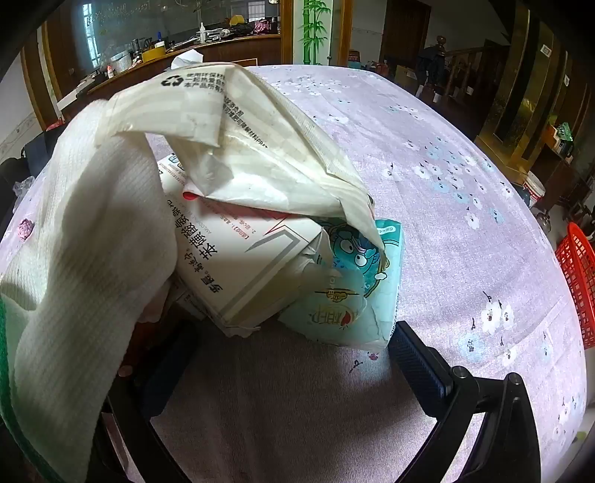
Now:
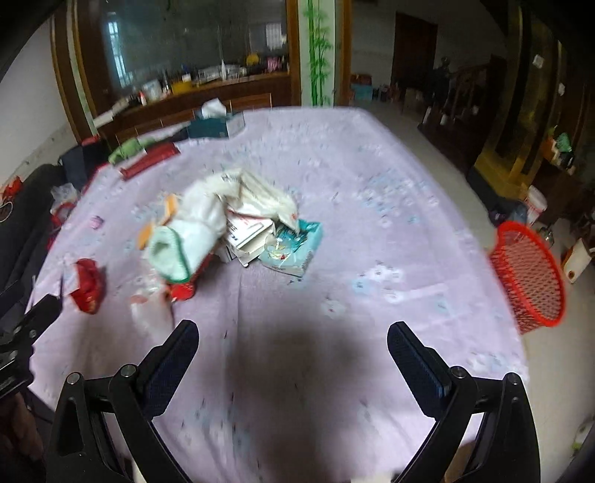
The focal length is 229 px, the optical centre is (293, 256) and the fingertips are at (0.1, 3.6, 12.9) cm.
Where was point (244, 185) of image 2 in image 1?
[234, 118]
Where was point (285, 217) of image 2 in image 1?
[359, 214]
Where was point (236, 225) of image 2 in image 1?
[213, 238]
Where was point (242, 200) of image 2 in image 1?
[228, 158]
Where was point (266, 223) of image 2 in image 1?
[304, 231]
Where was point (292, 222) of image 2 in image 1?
[372, 226]
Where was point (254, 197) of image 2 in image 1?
[267, 152]
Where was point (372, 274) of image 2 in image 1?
[484, 321]
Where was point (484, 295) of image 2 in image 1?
[572, 325]
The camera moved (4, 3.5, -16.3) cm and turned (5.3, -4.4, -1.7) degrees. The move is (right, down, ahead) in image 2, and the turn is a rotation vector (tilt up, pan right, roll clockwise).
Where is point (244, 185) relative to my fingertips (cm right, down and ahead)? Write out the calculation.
Match in image 1: (234, 118)
Lens distortion: too large to triangulate
Depth by eye ≈ 23.1 cm
Right of the camera ≈ -5.2 cm
Down from the camera ≈ -7.5 cm
From the fingertips = (right, down, depth) - fingertips = (-5.2, -7.5, 23.1) - (0.1, 3.6, 12.9) = (-5.3, -11.1, 10.2) cm
Would the fingertips close on that exact spot? no
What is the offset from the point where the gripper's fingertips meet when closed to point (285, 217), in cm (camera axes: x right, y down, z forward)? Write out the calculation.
Match in image 1: (359, 214)
Lens distortion: small
Corrected for the turn = (359, 214) rotated by (-5.3, 4.4, 1.7) degrees = (379, 237)
Parallax in x = 379 - 285 = 94 px
Pixels from centre = 379 - 293 = 86 px
Depth = (focal length × move right - pixels from centre × move ahead) / parallax = (229 × 4 - 86 × (-16.3)) / 94 = (916 - (-1401.8)) / 94 = 2317.8 / 94 = 24.7 cm
Right of the camera = (x - centre x) × depth / focal length = (285 - 293) × 24.7 / 229 = -0.9 cm
Down from the camera = (y - centre y) × depth / focal length = (217 - 256) × 24.7 / 229 = -4.2 cm
From the fingertips = (right, down, depth) - fingertips = (-0.9, -4.2, 24.7) - (0.1, 3.6, 12.9) = (-1.0, -7.8, 11.8) cm
Would the fingertips close on that exact spot? no
